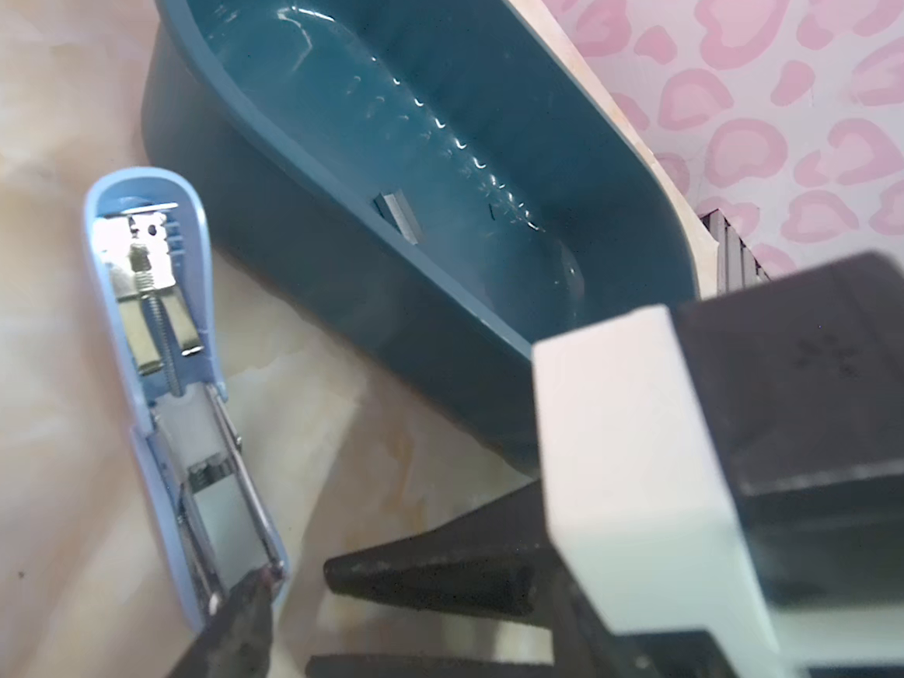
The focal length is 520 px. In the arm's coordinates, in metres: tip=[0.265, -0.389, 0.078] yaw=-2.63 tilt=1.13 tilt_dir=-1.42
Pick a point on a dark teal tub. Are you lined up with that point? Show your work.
Dark teal tub: pixel (231, 175)
Where the gripper would land, going straight down: (250, 615)
Error right in the picture ≈ -0.039 m
Error up in the picture ≈ 0.094 m
Picture right, in the arm's axes = (cos(yaw), sin(yaw)) = (cos(-2.63), sin(-2.63)) = (-0.872, -0.490)
Picture up, in the arm's axes = (-sin(yaw), cos(yaw)) = (0.490, -0.872)
Move = error right · picture right + error up · picture up = -0.039 · (-0.872, -0.490) + 0.094 · (0.490, -0.872) = (0.080, -0.063) m
New position = tip + move = (0.265, -0.389) + (0.080, -0.063) = (0.345, -0.452) m
Length of the move = √(0.080² + (-0.063)²) = 0.102 m
Lined up (within 0.02 m)? 0.102 ≥ 0.02, so no
